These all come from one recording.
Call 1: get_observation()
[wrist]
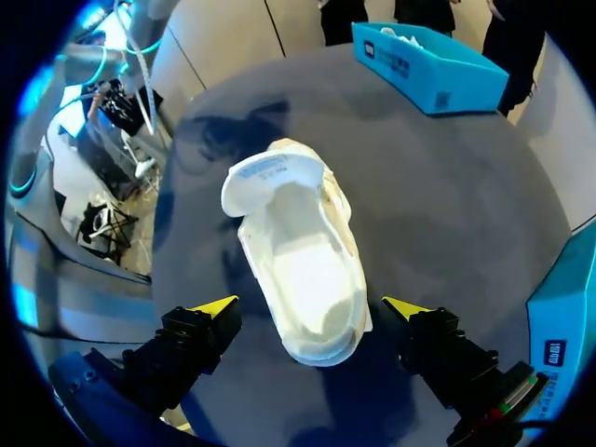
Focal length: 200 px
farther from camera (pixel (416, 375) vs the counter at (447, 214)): counter at (447, 214)
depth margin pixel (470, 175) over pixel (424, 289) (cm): 4
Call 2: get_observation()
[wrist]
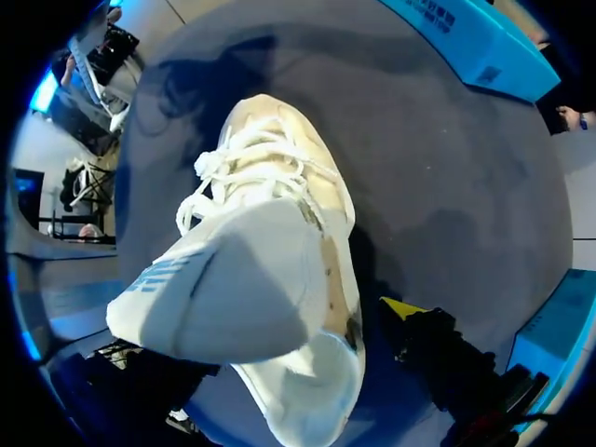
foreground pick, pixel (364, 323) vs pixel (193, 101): pixel (364, 323)
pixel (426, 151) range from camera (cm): 18
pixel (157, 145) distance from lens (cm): 22
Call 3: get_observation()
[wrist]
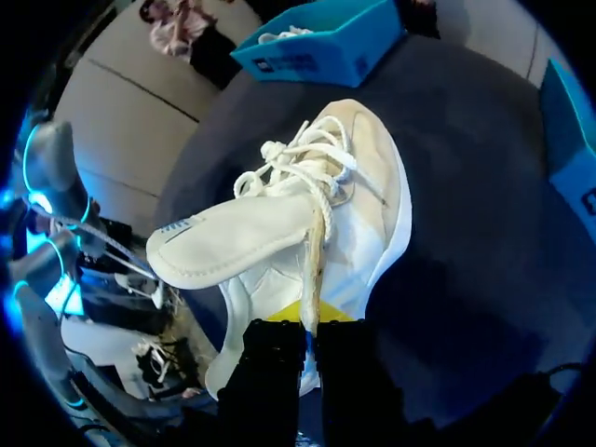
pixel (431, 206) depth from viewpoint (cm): 23
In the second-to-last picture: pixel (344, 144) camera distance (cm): 19
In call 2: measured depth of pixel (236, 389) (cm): 19
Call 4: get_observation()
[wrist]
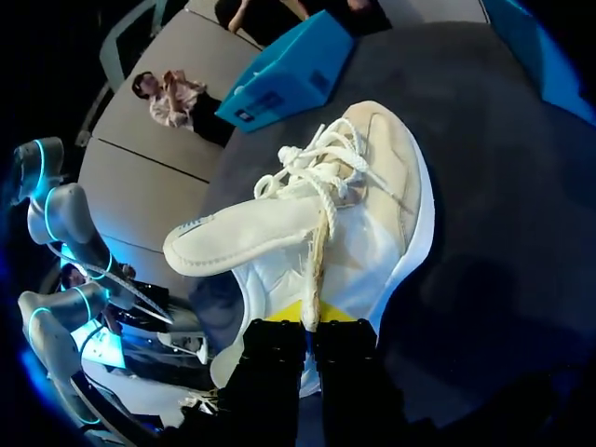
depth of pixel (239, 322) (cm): 35
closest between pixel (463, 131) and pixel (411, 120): pixel (463, 131)
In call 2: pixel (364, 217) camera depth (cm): 18
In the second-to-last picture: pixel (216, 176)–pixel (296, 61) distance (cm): 34
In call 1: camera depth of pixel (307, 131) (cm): 34
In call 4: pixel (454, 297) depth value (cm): 14
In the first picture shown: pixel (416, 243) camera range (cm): 23
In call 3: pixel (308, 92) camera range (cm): 37
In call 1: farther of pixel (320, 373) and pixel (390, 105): pixel (390, 105)
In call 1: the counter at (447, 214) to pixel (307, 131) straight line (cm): 28
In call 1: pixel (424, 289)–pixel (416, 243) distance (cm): 6
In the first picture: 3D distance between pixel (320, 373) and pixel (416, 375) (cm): 13
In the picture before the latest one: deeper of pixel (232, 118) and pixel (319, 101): pixel (232, 118)
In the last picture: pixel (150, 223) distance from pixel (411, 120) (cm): 195
